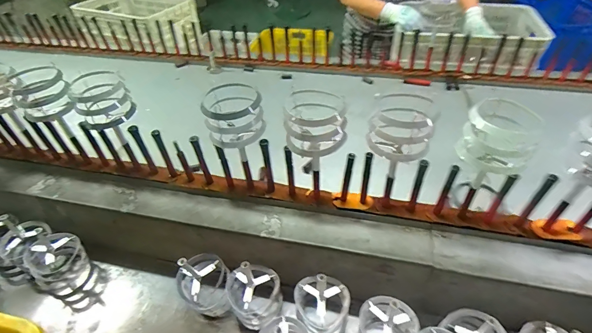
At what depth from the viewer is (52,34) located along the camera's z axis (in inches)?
75.72

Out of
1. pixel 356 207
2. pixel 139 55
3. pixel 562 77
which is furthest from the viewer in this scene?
pixel 139 55

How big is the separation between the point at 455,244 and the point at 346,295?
0.26m

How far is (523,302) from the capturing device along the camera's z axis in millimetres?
679

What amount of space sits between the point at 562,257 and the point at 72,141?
1187 mm

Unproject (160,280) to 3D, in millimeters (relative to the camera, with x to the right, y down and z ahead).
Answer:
(-360, 303, 882)

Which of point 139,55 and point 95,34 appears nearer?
point 139,55

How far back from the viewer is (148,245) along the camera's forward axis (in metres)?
0.92

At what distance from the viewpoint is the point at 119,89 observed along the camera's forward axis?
71.8 centimetres

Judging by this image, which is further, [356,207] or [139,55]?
[139,55]

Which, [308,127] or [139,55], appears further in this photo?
[139,55]

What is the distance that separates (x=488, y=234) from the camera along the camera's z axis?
69.9cm

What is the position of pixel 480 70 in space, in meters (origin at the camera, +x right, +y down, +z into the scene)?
(0.669, -0.348, 1.204)

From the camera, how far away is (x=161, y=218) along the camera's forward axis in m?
0.81

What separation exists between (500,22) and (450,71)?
0.51 meters

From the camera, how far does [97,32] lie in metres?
1.91

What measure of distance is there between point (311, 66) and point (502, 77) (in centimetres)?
67.6

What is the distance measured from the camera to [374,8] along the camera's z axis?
151.5 centimetres

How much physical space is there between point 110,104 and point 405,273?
72.7 cm

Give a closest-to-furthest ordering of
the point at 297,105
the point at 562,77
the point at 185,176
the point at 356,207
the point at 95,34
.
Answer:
the point at 297,105
the point at 356,207
the point at 185,176
the point at 562,77
the point at 95,34

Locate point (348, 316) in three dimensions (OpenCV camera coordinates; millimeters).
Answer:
(121, 346, 767)

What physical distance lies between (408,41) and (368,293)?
889 mm

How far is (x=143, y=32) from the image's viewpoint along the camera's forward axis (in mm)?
1562
